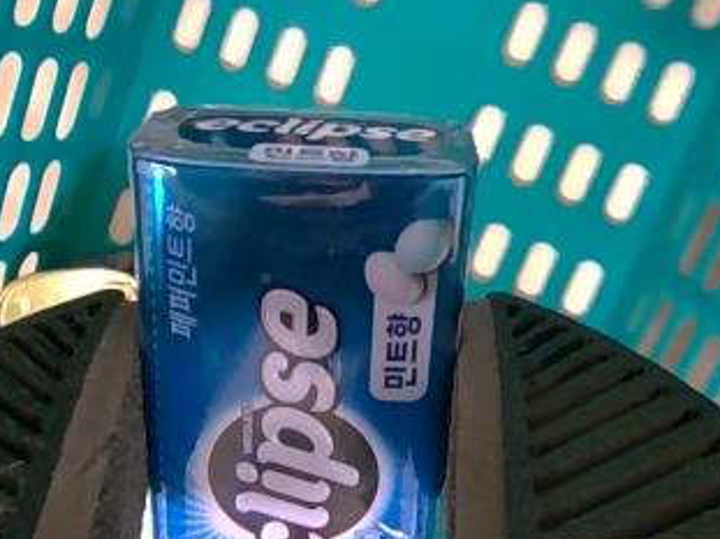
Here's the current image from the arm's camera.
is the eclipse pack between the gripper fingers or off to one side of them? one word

Between

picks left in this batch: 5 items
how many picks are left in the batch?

There are 5 items left to pick.

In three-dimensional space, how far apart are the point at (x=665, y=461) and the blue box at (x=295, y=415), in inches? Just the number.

1.8

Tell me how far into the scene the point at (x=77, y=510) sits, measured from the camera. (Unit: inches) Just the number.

3.3

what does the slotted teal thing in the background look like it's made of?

It looks like it's made of molded plastic.

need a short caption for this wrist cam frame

A gripper holds a blue Eclipse mint package in front of a teal slotted basket.

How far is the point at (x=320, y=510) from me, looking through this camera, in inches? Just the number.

4.7

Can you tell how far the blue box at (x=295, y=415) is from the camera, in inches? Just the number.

4.5

